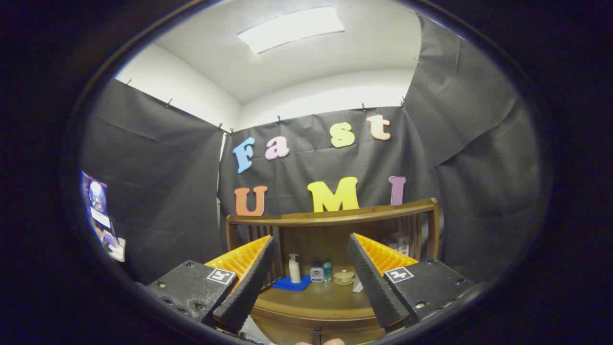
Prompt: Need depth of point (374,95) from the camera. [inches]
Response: Around 55.0 in.

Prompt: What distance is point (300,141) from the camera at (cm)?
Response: 111.3 cm or so.

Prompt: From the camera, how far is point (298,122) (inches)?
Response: Somewhere near 47.1 in.

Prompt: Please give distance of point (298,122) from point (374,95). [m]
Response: Roughly 0.993 m.

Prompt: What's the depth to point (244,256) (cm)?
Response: I'd estimate 10.3 cm.

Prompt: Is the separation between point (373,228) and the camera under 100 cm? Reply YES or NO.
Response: YES.

